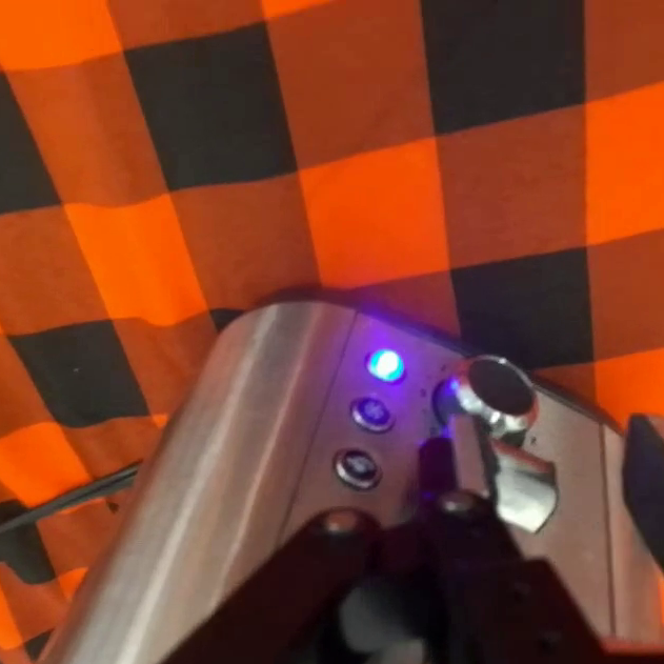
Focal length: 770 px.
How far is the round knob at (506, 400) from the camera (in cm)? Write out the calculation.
True size ≈ 2.5 cm
Edge pixels: (447, 380), (538, 411)
Apparent size = √((538 - 447)² + (411 - 380)²) = 96 px
Distance = focal length · true size / apparent size = 770 · 2.5 / 96 = 20.1 cm
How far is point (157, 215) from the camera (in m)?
0.241
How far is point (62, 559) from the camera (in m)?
0.342
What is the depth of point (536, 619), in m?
0.094
